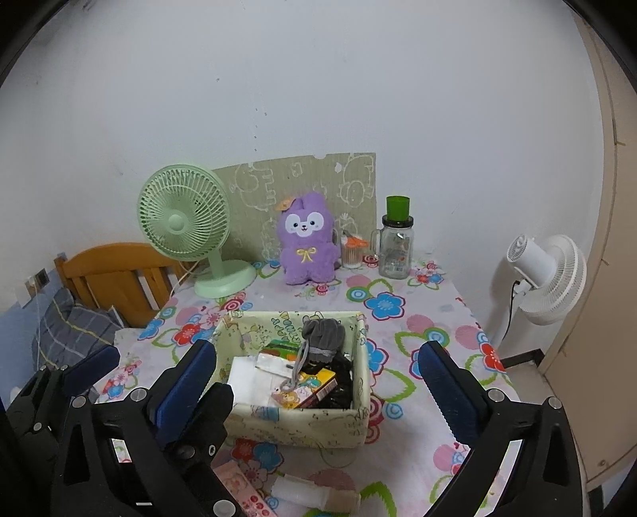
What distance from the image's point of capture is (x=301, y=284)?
0.57 metres

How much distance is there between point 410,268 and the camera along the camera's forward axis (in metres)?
0.54

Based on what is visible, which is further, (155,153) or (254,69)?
(155,153)

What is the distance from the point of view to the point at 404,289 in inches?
20.18

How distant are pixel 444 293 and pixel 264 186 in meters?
0.51

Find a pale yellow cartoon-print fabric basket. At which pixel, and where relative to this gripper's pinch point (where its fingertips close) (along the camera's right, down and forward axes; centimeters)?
[299,422], offset (-1.7, 10.2, 6.8)

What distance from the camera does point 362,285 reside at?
545 mm

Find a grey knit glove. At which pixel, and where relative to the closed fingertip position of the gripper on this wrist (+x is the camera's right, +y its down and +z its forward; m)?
[325,338], offset (0.009, 0.044, 0.164)

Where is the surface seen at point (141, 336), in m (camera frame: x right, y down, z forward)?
(-0.392, 0.144, 0.434)

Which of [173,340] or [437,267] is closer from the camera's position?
[173,340]

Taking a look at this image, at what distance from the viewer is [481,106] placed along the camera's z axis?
0.44 m

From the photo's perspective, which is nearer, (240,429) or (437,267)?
(240,429)

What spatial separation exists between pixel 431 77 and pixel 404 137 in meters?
0.20

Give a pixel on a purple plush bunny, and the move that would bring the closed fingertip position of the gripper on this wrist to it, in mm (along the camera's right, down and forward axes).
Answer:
[305, 239], offset (-27, -112, 419)

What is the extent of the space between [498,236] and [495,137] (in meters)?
0.32

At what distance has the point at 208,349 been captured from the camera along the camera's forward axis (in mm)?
100

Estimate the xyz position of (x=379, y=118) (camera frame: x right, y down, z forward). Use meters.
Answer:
(0.154, -0.380, 0.505)

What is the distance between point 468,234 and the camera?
2.075 ft

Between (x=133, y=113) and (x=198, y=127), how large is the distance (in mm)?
271

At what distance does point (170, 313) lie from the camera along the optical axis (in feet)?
1.66
